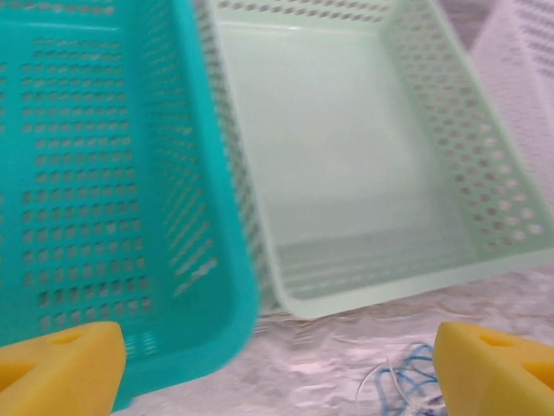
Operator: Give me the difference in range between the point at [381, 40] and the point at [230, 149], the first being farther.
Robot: 20.0 cm
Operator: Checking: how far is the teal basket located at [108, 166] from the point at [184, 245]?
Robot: 10.8 cm
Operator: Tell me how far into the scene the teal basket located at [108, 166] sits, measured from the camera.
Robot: 29.1 cm
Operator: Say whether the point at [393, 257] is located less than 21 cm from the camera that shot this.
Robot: no
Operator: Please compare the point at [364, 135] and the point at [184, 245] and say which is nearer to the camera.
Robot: the point at [184, 245]
